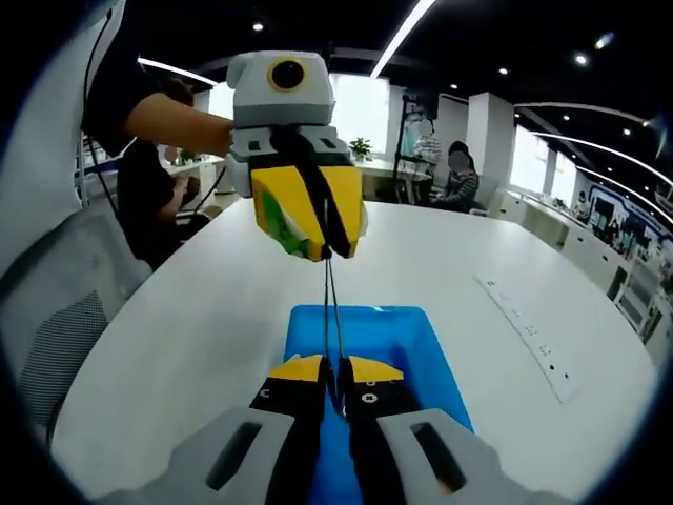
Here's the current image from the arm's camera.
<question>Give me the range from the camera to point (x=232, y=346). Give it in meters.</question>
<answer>I'd estimate 0.198 m.</answer>
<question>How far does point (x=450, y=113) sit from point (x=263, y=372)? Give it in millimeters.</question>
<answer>Straight line: 5083 mm.</answer>
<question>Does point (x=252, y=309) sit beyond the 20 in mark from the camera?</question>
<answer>Nope.</answer>
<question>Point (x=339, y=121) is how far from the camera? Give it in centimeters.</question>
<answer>I'd say 373.4 cm.</answer>
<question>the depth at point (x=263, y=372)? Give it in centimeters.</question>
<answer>It's roughly 17.8 cm from the lens.</answer>
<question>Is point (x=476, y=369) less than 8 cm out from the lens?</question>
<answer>Nope.</answer>
